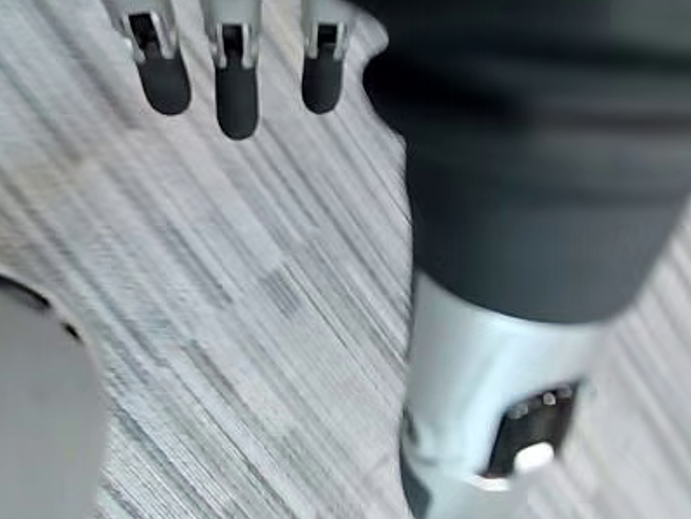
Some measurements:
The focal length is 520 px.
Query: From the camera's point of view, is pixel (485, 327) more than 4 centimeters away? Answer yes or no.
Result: yes
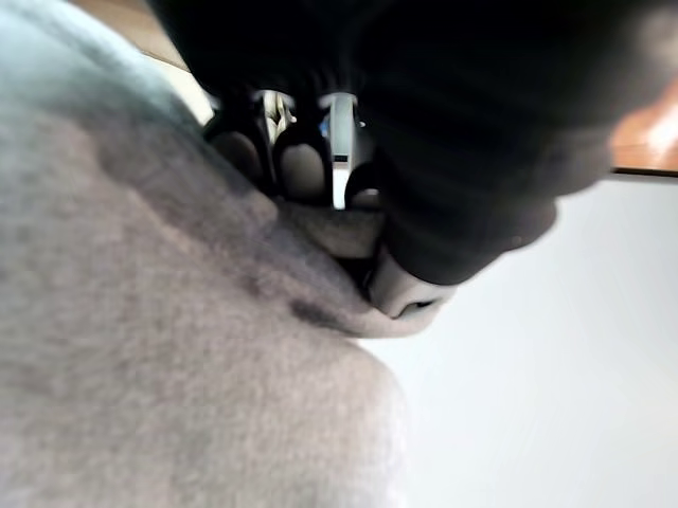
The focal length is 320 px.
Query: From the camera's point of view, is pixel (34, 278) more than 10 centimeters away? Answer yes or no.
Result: no
